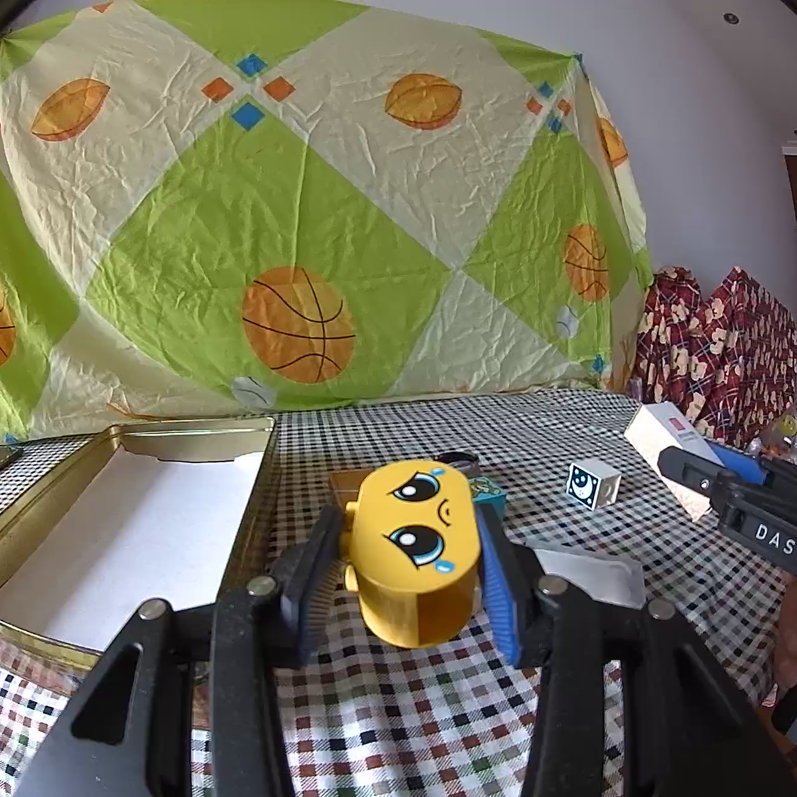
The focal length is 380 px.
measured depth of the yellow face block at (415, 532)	10.6 cm.
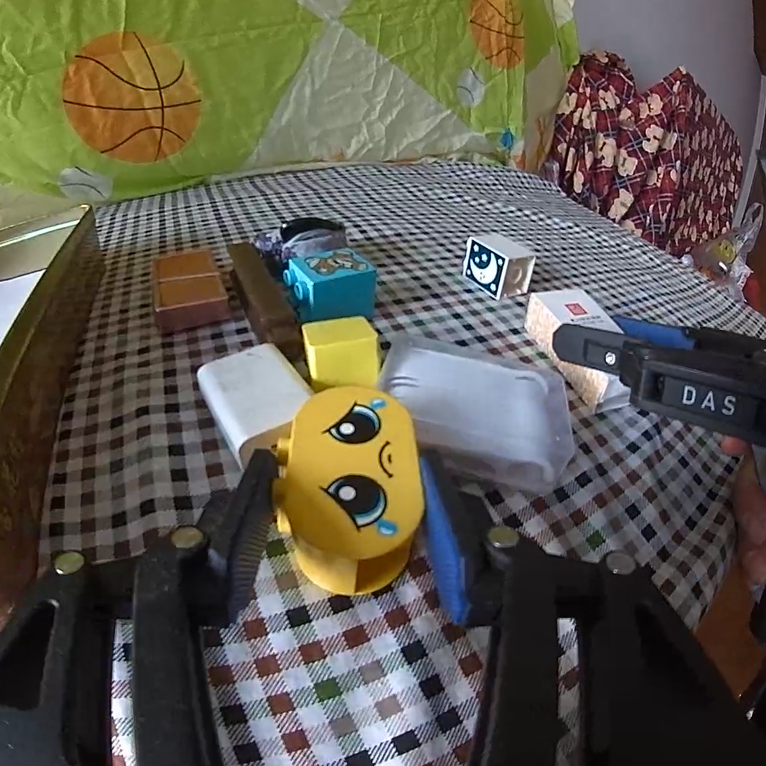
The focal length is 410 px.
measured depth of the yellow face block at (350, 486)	10.5 cm.
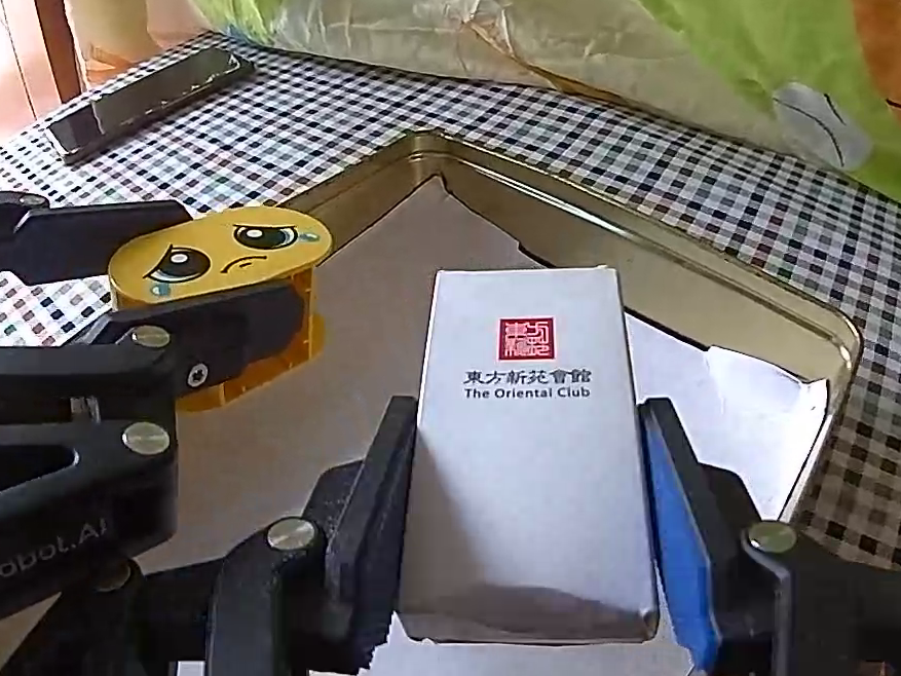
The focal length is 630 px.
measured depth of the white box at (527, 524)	9.4 cm.
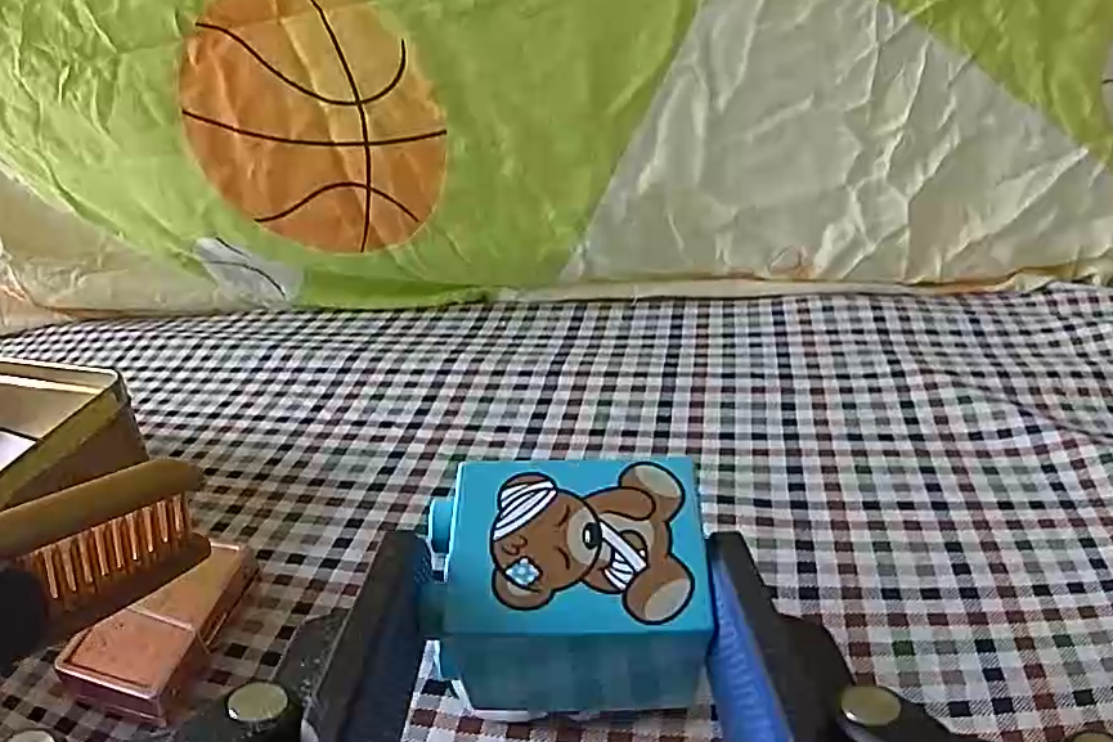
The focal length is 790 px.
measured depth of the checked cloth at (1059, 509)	25.2 cm.
